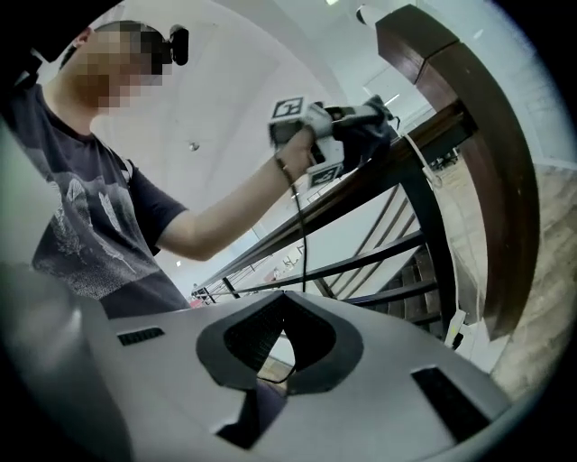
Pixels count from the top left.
In camera coordinates, the spot at (x=351, y=108) has a depth of 176 mm.
Comparing the spot at (x=285, y=108) and the spot at (x=368, y=159), the more distant object is the spot at (x=368, y=159).
Of the spot at (x=361, y=303) and the spot at (x=363, y=125), nearest the camera position is the spot at (x=363, y=125).
The distance between the lens and the cloth near (x=376, y=134) is 190 mm.
The depth of the spot at (x=347, y=109) is 178 mm.
The distance from the camera to the spot at (x=359, y=248) is 1770 mm.
distance from the cloth near (x=376, y=134) to the spot at (x=368, y=159) is roughly 51 mm
